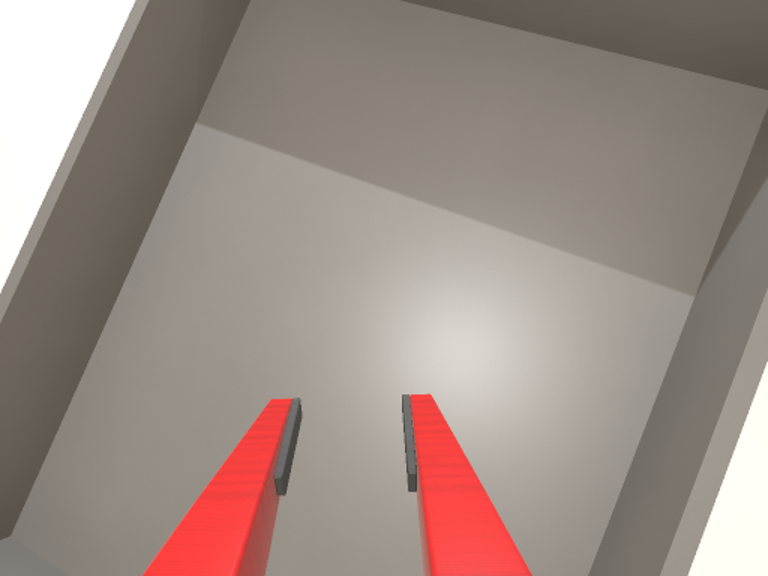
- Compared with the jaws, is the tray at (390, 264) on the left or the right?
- right
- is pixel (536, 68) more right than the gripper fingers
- yes
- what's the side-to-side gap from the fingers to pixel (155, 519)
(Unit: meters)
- left: 0.082 meters
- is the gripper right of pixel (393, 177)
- no
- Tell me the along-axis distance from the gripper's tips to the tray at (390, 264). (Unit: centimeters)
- 6.4 centimeters
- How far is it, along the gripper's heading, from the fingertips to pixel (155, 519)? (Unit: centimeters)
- 2.7 centimeters
